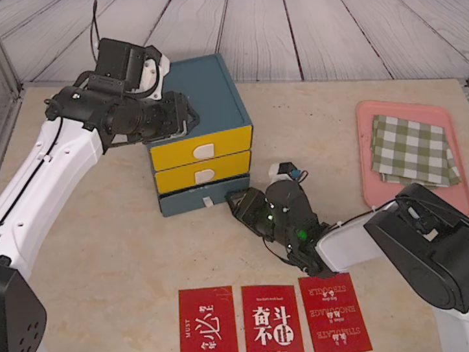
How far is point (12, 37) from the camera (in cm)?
116.3
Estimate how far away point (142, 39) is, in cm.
117.8
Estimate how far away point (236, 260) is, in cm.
93.5
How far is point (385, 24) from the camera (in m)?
1.154
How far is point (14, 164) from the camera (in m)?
1.090
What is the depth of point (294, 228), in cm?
79.1
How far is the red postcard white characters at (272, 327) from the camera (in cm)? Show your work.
Actual size ≈ 10.1 cm
Opposite edges: (243, 330), (301, 324)
Size in pixels = √((301 - 243)² + (330 - 324)²) = 58 px
Focal length ≈ 490 px
Depth = focal length × actual size / size in pixels = 490 × 10.1 / 58 = 85.3 cm
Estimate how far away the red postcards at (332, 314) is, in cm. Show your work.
Actual size ≈ 10.0 cm
Opposite edges: (305, 321), (359, 308)
Size in pixels = √((359 - 305)² + (321 - 308)²) = 56 px
Depth = focal length × actual size / size in pixels = 490 × 10.0 / 56 = 87.5 cm
